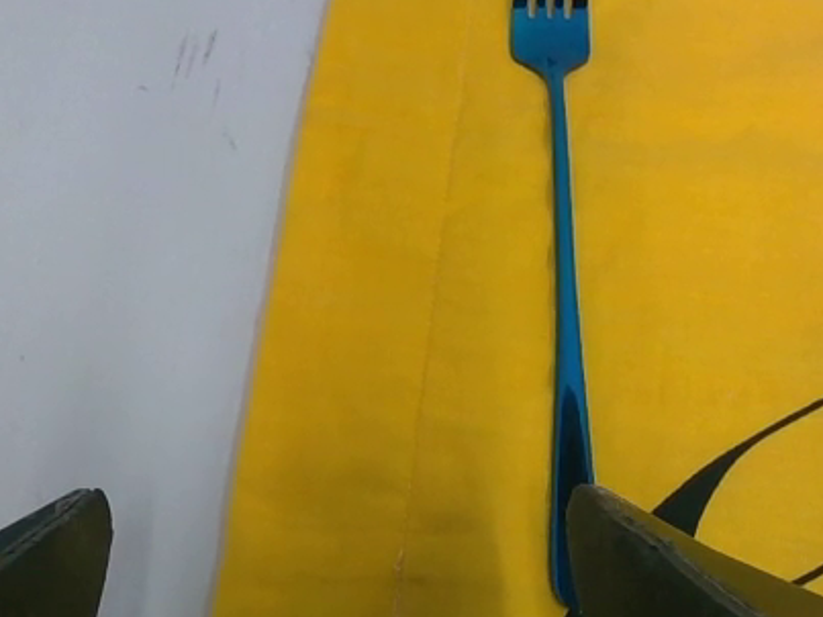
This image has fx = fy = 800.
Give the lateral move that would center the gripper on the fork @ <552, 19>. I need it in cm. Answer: right 6.5cm
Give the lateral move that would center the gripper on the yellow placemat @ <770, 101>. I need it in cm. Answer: right 12.5cm
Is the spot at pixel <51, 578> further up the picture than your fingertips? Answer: no
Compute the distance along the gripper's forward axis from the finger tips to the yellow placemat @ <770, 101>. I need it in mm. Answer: 133mm
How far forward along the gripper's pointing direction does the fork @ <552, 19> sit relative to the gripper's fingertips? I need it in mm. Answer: 163mm
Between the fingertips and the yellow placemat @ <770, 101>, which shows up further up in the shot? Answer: the yellow placemat @ <770, 101>
